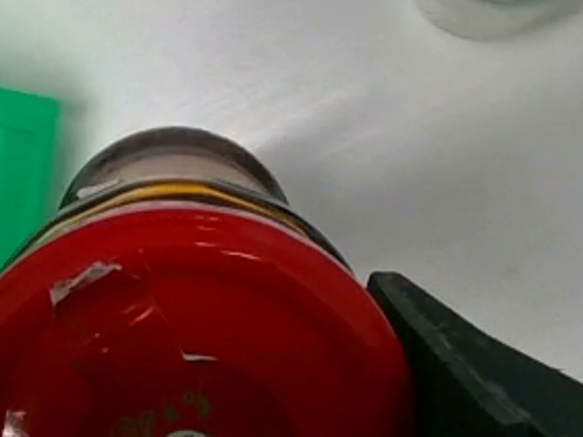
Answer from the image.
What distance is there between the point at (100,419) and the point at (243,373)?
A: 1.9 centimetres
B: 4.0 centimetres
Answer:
A: 1.9 centimetres
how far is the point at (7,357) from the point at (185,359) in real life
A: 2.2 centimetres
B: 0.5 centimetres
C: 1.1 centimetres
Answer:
A: 2.2 centimetres
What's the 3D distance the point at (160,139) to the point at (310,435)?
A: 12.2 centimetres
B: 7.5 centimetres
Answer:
A: 12.2 centimetres
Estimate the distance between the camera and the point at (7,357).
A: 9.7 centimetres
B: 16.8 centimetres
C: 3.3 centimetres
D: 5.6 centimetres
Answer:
A: 9.7 centimetres
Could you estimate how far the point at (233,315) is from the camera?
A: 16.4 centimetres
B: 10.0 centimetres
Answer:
B: 10.0 centimetres
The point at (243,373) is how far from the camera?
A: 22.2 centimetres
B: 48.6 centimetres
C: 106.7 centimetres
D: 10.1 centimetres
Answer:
D: 10.1 centimetres
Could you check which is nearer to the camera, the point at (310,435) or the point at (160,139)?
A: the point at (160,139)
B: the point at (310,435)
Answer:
B: the point at (310,435)
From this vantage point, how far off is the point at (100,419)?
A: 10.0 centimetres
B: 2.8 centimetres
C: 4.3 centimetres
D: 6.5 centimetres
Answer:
A: 10.0 centimetres
